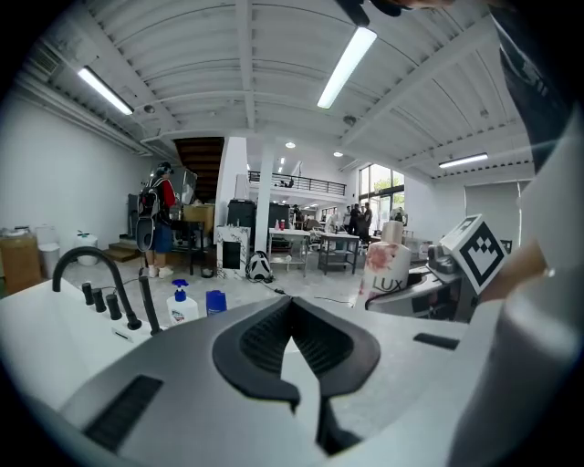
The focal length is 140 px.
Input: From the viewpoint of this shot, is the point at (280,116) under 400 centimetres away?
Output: Yep.
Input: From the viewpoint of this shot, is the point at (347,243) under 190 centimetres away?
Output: Nope.
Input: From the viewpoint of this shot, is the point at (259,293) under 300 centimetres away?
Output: Yep.
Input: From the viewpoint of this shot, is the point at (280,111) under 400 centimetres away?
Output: Yep.
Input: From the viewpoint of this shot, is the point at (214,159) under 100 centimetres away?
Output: Nope.
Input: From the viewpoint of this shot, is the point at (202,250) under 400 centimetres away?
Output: Yep.
